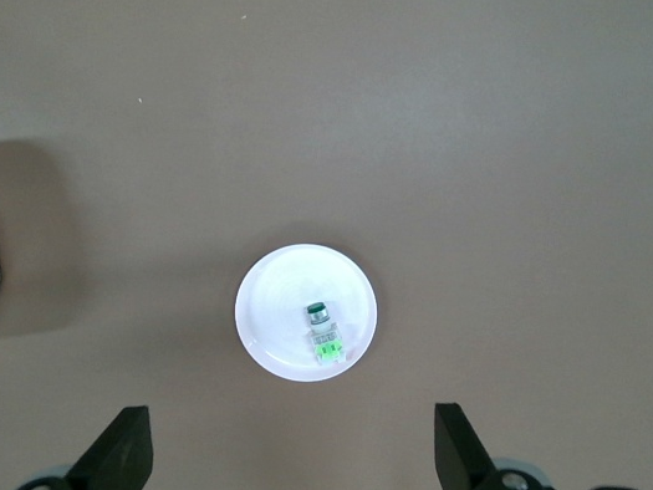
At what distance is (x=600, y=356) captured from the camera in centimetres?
64.8

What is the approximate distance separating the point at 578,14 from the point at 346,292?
45.1 cm

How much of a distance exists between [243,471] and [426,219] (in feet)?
1.43

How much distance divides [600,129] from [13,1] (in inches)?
29.75

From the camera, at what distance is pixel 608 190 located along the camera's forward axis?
615 millimetres

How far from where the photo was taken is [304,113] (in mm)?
606

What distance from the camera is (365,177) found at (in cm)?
61.7

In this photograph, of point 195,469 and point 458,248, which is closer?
point 458,248

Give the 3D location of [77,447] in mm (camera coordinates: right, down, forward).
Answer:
(-352, 286, 677)

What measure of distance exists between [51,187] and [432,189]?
496 millimetres

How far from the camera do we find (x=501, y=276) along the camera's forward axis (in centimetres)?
63.4

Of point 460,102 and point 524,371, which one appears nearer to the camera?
point 460,102

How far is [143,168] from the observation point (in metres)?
0.62

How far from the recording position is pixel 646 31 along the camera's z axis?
1.922 feet

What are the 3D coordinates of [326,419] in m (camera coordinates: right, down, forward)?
(0.000, 0.241, 0.667)

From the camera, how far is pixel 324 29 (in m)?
0.59

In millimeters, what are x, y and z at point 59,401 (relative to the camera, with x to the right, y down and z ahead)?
(-373, 218, 668)

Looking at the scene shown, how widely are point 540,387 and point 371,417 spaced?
0.23 m

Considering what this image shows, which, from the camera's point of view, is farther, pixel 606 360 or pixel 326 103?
pixel 606 360

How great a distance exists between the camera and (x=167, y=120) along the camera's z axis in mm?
610

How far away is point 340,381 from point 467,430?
1.790 ft
